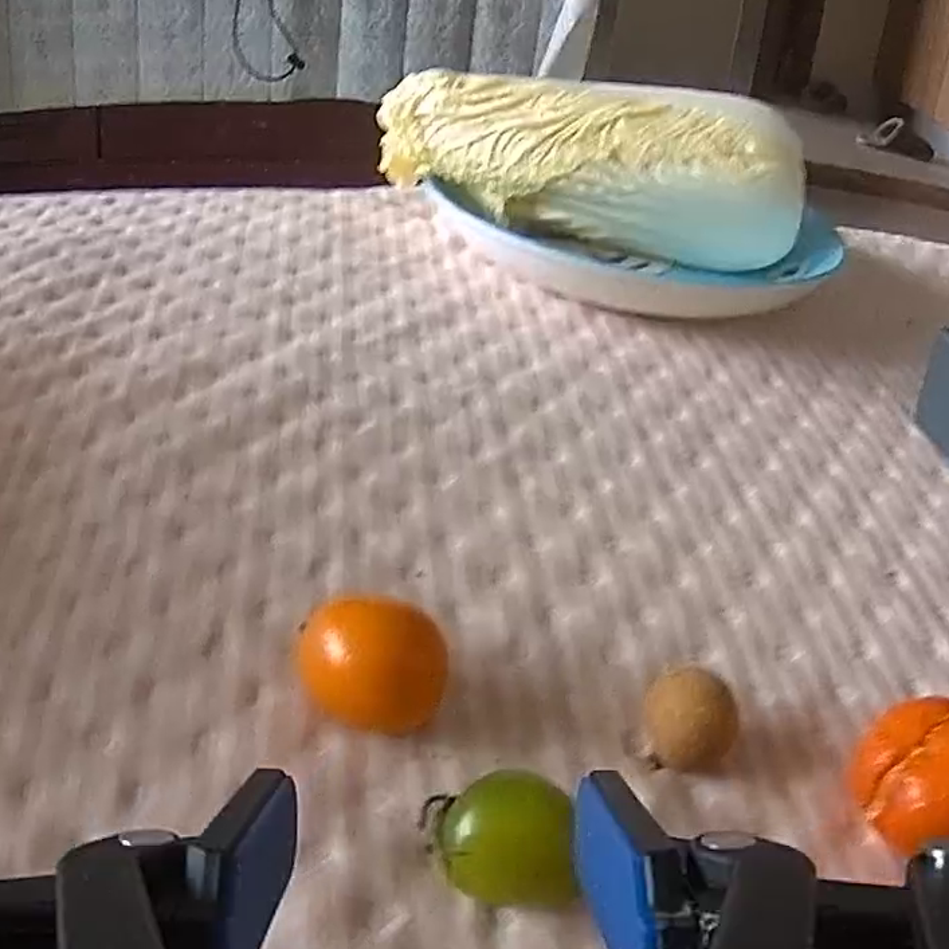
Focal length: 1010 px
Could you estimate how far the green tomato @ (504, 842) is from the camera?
18 cm
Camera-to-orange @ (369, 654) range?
22 cm
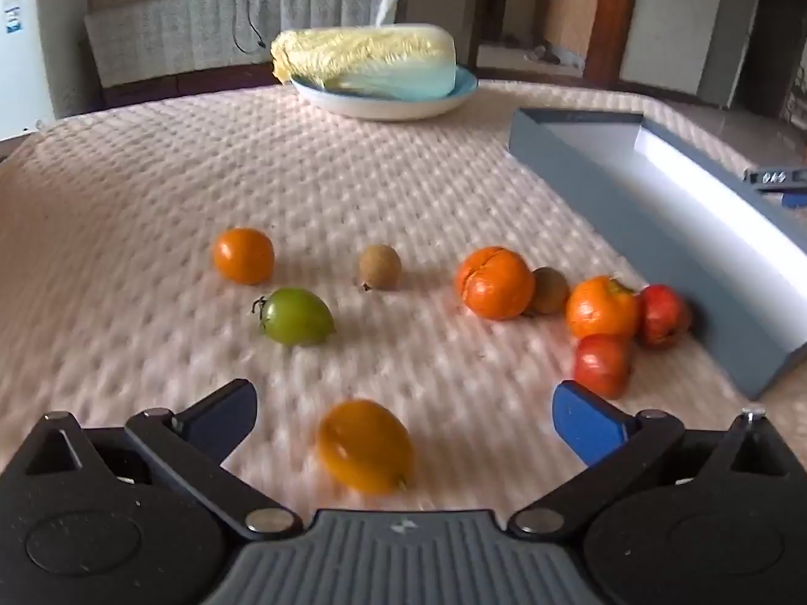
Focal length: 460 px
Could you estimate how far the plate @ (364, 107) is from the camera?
36 cm
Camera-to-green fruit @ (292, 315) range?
19 cm
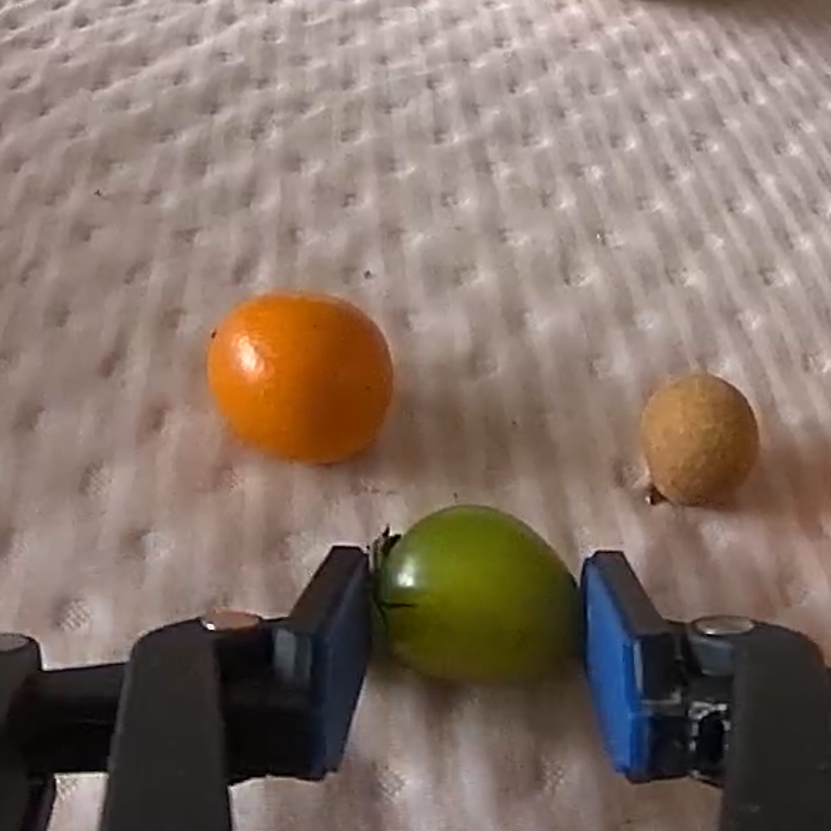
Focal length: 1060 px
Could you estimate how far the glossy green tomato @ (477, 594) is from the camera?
14 cm
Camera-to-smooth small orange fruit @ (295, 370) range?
18 cm
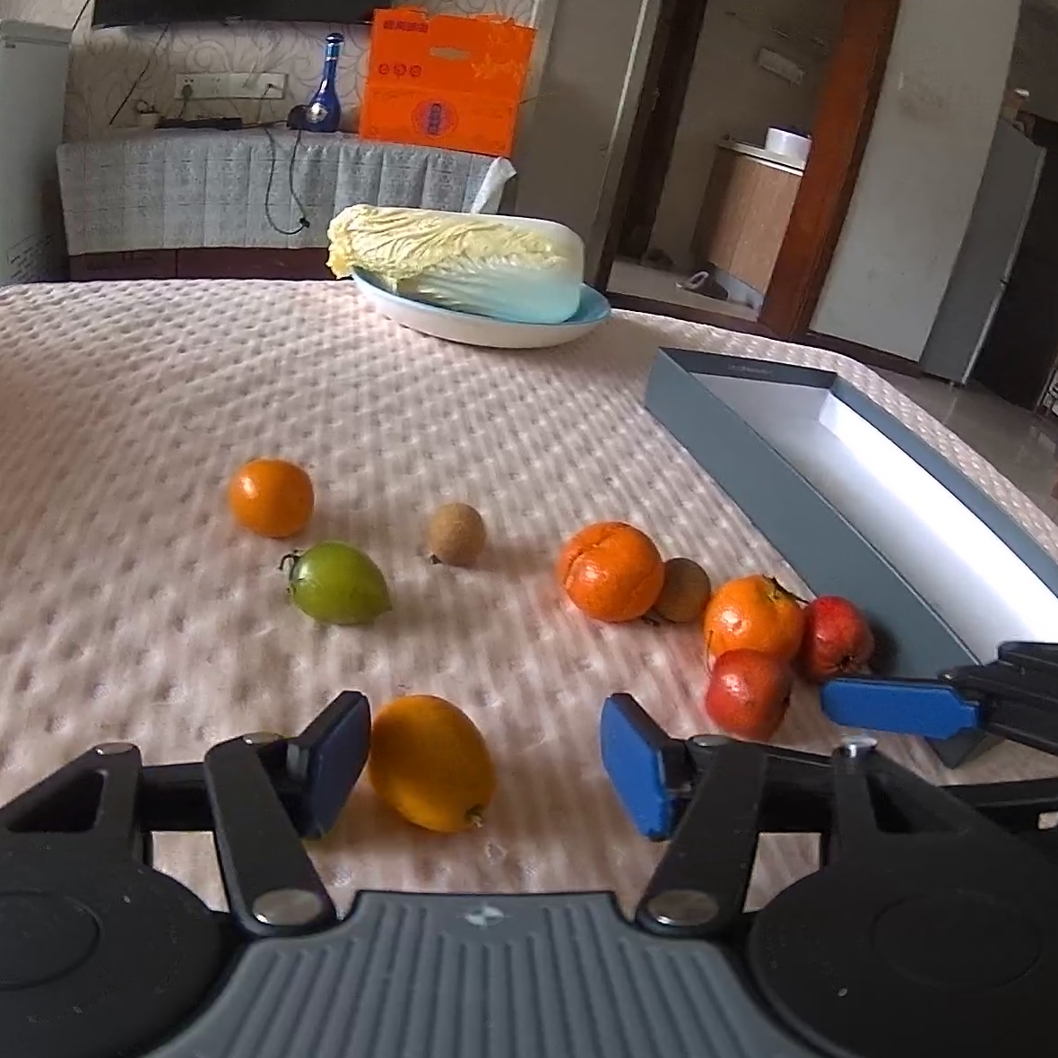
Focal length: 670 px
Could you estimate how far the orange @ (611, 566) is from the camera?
24 cm
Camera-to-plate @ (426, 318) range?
42 cm
